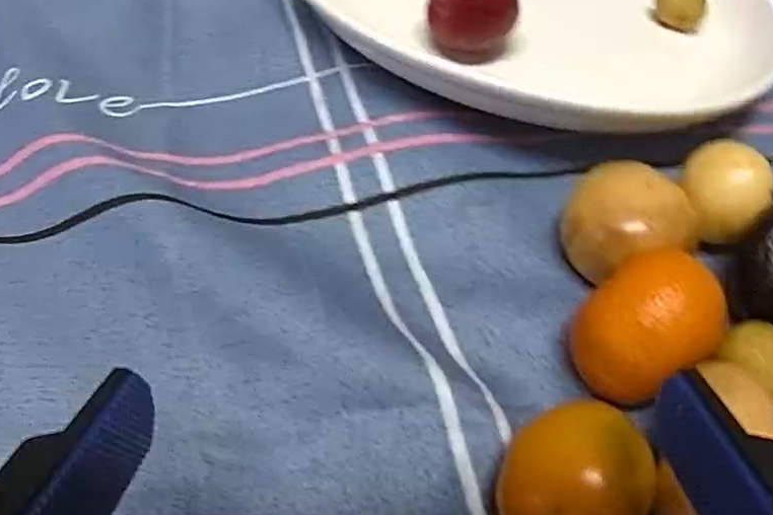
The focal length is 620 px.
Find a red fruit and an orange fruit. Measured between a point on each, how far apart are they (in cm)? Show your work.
Red fruit: at (470, 10), depth: about 23.7 cm
Orange fruit: at (569, 480), depth: about 12.2 cm
Offset in the image plane: about 13.5 cm
Depth offset = 23.7 - 12.2 = 11.5 cm
Distance = sqrt(offset in the image plane^2 + depth offset^2) = sqrt(13.5^2 + 11.5^2) = 17.7 cm
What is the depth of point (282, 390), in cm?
16.0
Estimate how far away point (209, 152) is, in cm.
22.2
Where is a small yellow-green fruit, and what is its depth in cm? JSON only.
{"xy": [679, 2], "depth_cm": 28.6}
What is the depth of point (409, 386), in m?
0.158
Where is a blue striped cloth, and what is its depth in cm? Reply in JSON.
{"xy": [96, 261], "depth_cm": 18.1}
